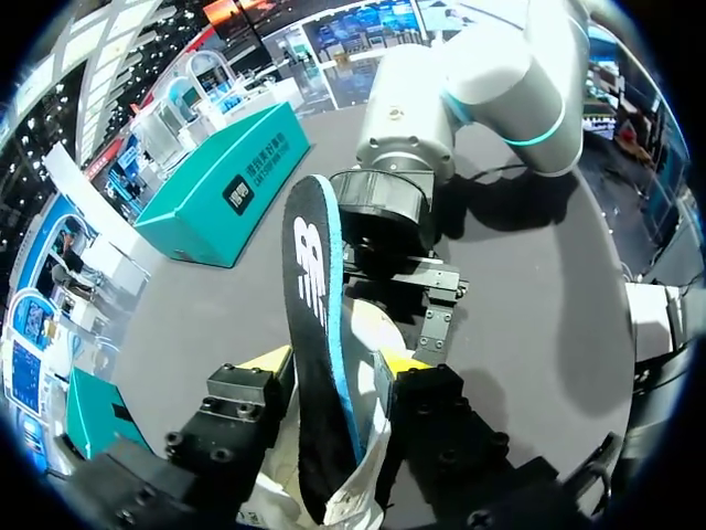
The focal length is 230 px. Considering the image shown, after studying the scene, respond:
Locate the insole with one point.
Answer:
(311, 310)

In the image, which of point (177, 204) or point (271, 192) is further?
point (177, 204)

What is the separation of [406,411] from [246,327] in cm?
27.4

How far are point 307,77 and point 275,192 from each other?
5199 millimetres

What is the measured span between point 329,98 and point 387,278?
4.309 metres

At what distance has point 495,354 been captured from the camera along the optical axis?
0.178m

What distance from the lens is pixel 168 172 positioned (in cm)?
424.6

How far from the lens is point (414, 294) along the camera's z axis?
9.59 inches

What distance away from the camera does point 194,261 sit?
1.358 feet

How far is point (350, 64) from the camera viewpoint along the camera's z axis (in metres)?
3.326

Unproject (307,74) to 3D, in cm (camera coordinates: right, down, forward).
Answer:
(-82.7, -412.5, 380.0)

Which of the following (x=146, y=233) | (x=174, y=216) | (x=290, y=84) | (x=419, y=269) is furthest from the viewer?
(x=290, y=84)

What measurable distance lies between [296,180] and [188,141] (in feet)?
19.152

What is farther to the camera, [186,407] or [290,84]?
[290,84]

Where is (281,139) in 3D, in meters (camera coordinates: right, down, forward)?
(-0.134, -0.264, 0.433)

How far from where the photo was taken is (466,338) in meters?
0.199

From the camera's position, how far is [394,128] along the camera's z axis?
0.553 ft

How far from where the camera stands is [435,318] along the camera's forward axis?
160 millimetres
